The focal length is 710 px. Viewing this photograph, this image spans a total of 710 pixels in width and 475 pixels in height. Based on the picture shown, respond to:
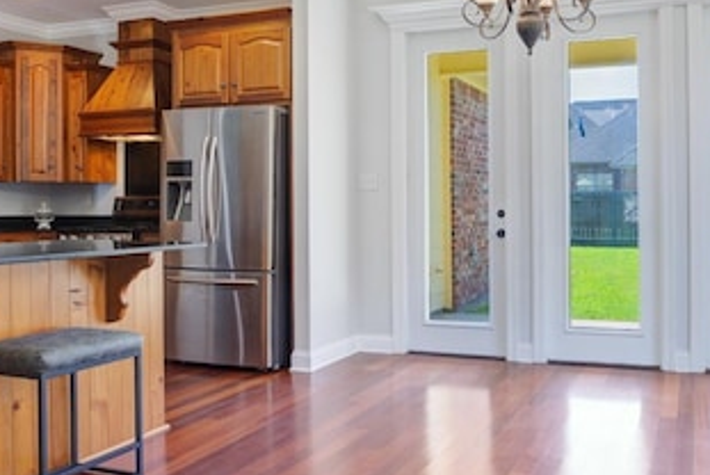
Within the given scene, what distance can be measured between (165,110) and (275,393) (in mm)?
2314

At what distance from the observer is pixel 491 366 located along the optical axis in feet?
14.5

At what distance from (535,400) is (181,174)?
2740mm

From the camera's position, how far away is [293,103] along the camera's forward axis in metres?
4.54

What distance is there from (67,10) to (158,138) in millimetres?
1367

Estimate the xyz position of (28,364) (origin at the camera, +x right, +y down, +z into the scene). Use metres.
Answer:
(-1.03, 0.40, 2.54)

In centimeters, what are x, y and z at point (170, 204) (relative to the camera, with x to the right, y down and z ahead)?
(-118, -23, 497)

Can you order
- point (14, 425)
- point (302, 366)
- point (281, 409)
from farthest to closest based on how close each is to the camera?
point (302, 366), point (281, 409), point (14, 425)

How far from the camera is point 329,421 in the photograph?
351 cm

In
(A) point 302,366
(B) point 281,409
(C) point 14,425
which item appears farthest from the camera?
(A) point 302,366

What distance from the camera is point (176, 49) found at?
5.19 metres

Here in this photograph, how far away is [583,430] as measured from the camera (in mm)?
3132

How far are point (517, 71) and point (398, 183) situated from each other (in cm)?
108

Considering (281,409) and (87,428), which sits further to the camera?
(281,409)

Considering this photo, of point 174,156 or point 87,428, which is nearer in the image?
point 87,428

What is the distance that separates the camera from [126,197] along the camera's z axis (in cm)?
609

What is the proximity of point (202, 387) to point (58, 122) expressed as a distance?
285 cm

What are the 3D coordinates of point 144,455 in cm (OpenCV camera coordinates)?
(-84, 90, 320)

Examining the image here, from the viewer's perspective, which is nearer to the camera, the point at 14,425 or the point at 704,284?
the point at 14,425

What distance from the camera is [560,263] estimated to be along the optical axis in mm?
4363

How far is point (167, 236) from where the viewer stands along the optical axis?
197 inches

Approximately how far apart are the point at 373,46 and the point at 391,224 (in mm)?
1230

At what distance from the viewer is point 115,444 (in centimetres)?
324
